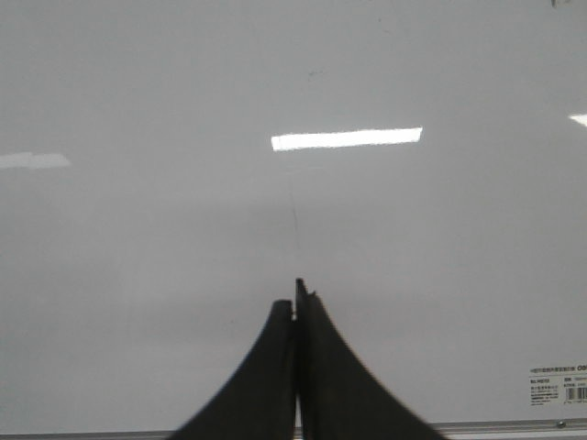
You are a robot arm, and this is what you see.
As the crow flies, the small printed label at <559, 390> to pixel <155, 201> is 12.4 inches.
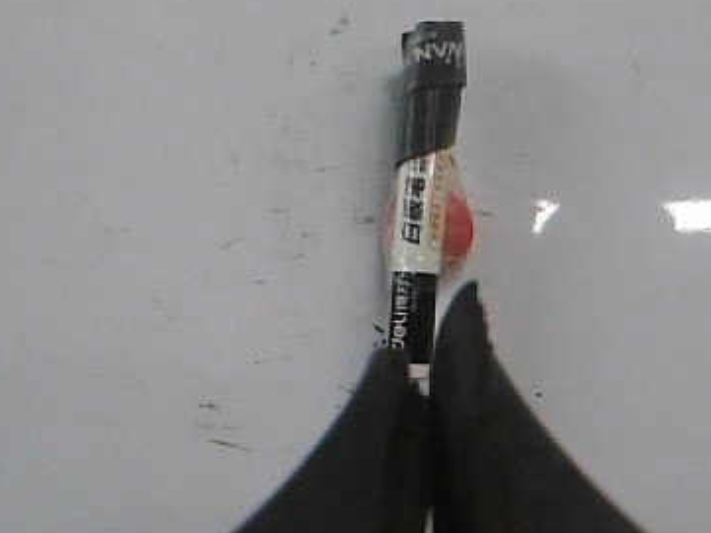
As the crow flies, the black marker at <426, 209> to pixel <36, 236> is 6.1 inches.
